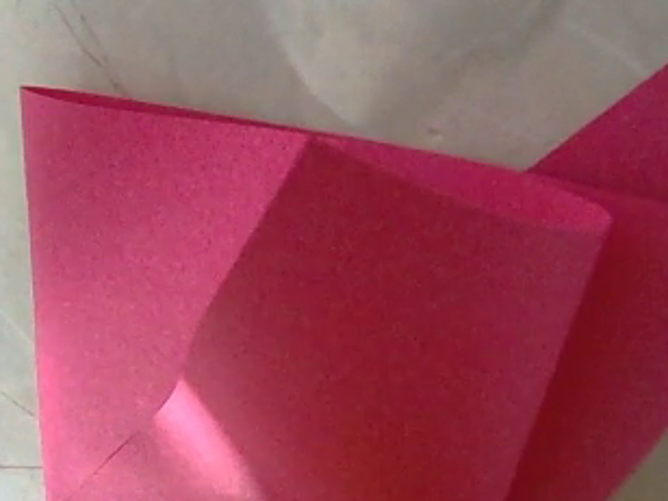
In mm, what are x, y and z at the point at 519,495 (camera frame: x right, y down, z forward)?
(16, 21, 72)

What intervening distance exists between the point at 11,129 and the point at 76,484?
0.044 metres

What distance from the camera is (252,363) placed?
0.084 metres

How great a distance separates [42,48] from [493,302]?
0.192 ft

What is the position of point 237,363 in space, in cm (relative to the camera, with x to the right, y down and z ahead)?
(-1.0, 1.1, 8.5)

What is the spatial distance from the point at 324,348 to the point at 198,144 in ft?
0.076

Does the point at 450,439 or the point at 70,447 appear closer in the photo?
the point at 450,439

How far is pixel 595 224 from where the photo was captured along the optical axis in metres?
0.064

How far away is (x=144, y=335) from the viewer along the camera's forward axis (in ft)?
0.303

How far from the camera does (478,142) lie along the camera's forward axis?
71mm

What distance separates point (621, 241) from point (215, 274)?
0.039 meters

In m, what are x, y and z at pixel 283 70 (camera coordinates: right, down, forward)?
(-0.005, -0.016, 0.079)

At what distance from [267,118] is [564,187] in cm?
3.0

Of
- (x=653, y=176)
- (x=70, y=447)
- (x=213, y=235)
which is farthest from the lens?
(x=70, y=447)

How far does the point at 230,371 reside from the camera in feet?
0.281

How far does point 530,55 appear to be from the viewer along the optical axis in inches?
2.64

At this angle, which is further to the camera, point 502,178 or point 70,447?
point 70,447

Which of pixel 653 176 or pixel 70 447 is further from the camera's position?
pixel 70 447

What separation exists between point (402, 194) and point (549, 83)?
0.048ft

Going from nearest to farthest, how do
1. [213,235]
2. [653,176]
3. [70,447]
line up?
[653,176]
[213,235]
[70,447]

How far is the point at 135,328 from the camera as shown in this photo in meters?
0.093

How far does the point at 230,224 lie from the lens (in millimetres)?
82

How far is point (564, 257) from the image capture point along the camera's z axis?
65 millimetres
